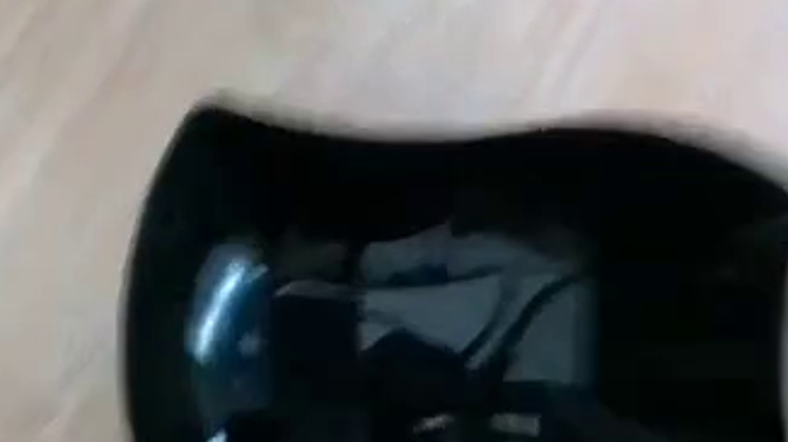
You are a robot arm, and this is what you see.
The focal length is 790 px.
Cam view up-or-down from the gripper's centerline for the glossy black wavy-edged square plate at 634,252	up
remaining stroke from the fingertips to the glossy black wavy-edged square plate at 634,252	1.0 inches
